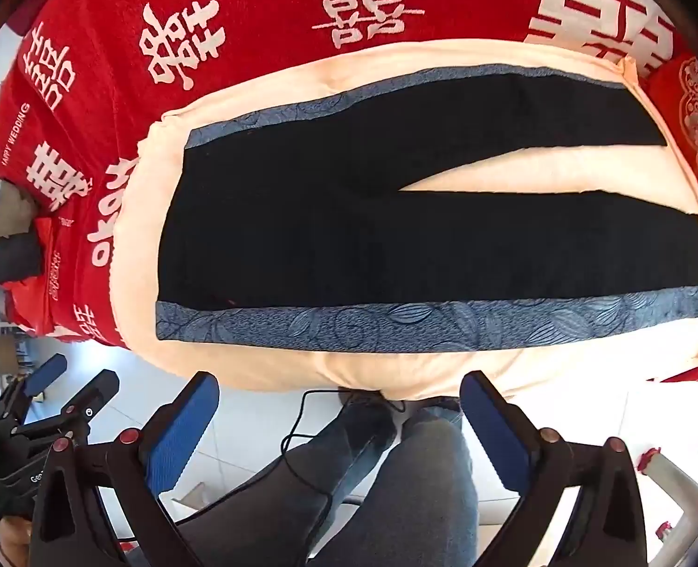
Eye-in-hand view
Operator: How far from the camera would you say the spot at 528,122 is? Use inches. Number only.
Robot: 10.3
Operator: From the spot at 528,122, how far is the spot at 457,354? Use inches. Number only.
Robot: 11.6
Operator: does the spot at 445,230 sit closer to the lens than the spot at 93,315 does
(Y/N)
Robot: Y.
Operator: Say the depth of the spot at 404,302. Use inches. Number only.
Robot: 11.2
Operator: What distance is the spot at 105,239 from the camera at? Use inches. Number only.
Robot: 17.5
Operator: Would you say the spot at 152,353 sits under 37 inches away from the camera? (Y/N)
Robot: Y.
